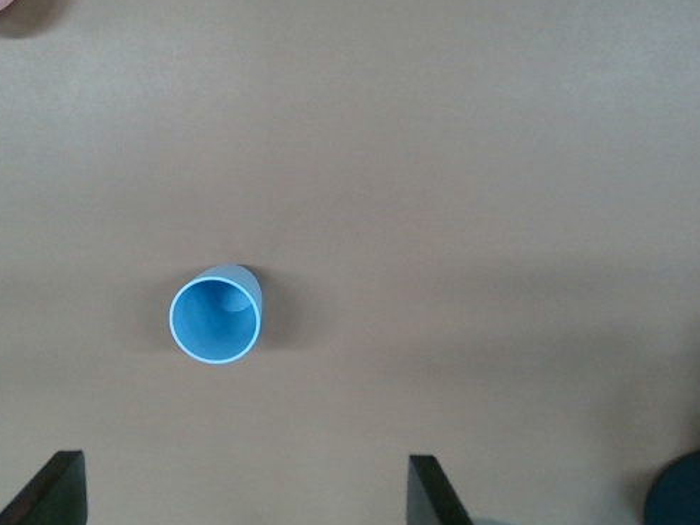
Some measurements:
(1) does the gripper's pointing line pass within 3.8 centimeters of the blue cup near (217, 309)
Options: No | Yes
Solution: No
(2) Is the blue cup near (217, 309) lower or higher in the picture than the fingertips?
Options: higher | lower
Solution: higher
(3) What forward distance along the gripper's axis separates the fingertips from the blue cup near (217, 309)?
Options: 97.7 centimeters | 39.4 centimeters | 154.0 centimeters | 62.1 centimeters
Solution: 39.4 centimeters
